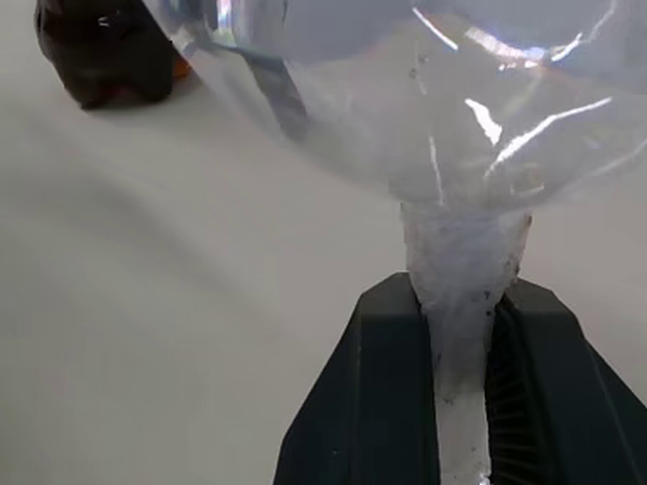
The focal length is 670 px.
Prompt: How far is the spot at pixel x=342, y=26 from where the picture was taken? (in m) Round it. Number only.
Response: 0.06

Prompt: What's the z-distance of the spot at pixel x=407, y=323 from the camera? (in m) Round it. Number only.
Response: 0.08

Prompt: Need the closer of the spot at pixel x=377, y=5 and the spot at pixel x=68, y=158 to the camera.
Response: spot at pixel x=377, y=5

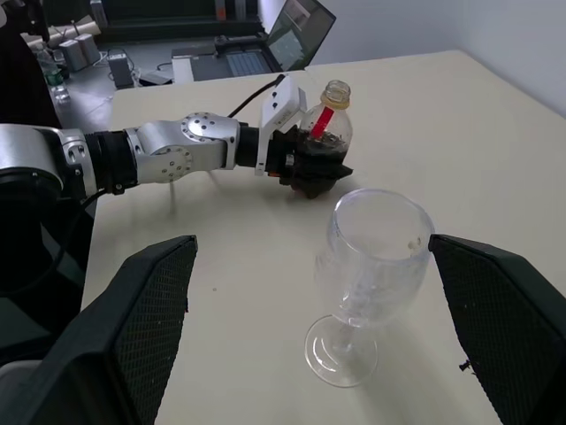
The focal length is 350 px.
Prompt: How far is the spot at pixel x=327, y=96 from where the picture was taken? (in m) Round it. Number only.
Response: 0.38

Prompt: What's the z-distance of the spot at pixel x=253, y=371 from the camera? (in m) Round it. Number only.
Response: 0.31

Prompt: Need the closer of the spot at pixel x=345, y=214 and the spot at pixel x=133, y=372 to the camera.
Response: spot at pixel x=133, y=372

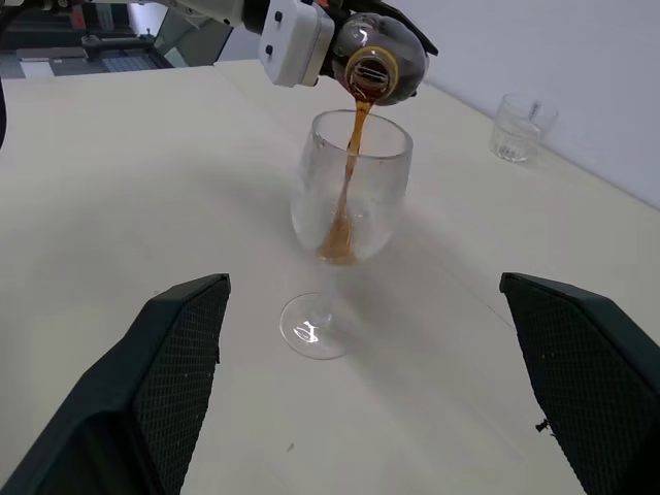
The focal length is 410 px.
Prompt: How far is the spot at pixel x=373, y=403 from where the picture was taken? (in m) Round it. Number only.
Response: 0.30

Prompt: What's the z-distance of the spot at pixel x=330, y=170 from the camera? (in m) Round it. Number only.
Response: 0.21

Prompt: Need the closer of the spot at pixel x=396, y=358 and the spot at pixel x=588, y=371 to the camera.
Response: spot at pixel x=588, y=371

